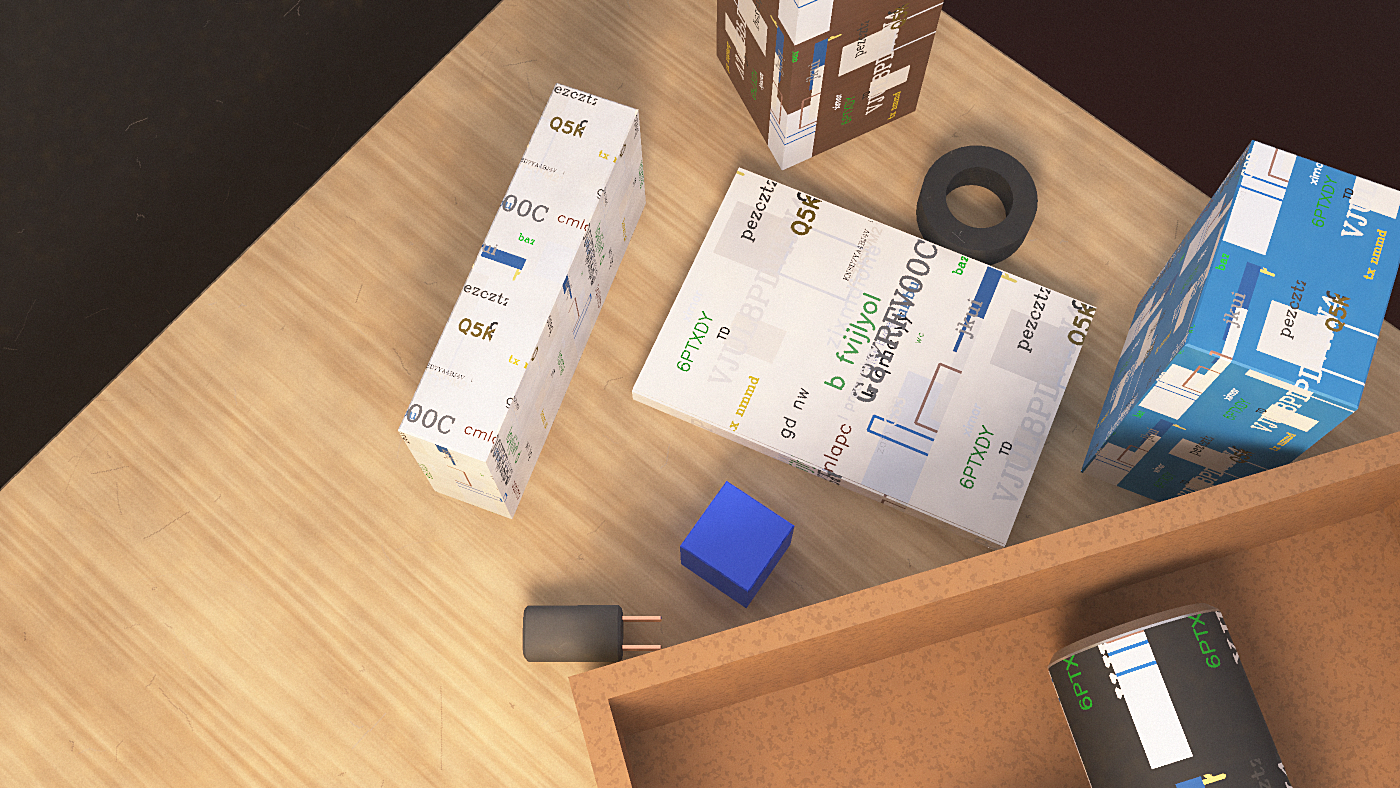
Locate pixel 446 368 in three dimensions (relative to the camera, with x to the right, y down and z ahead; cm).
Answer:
(-10.3, -1.0, 63.1)

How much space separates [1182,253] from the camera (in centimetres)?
65.4

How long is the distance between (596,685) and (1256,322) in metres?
0.271

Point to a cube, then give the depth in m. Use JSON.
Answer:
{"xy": [736, 544], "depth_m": 0.666}

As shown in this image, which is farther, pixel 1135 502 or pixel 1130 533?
pixel 1135 502

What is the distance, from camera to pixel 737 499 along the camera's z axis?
67.2 cm

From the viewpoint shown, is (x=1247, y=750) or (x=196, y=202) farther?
(x=196, y=202)

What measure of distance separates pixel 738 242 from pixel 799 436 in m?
0.100

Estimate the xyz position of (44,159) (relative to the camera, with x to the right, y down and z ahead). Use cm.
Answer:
(-33.3, -11.9, 79.0)

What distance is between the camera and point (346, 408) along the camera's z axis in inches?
28.49

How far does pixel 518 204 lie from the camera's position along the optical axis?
25.79 inches

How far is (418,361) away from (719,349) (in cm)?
14.2

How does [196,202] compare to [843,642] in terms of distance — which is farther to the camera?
[196,202]

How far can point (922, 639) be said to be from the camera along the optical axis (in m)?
0.659

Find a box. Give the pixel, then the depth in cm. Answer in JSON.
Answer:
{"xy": [529, 303], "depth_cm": 64.0}

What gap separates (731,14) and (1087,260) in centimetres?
20.6

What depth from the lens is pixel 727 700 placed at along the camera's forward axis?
0.659 metres

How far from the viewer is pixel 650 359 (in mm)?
718

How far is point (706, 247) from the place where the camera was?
73.7 cm
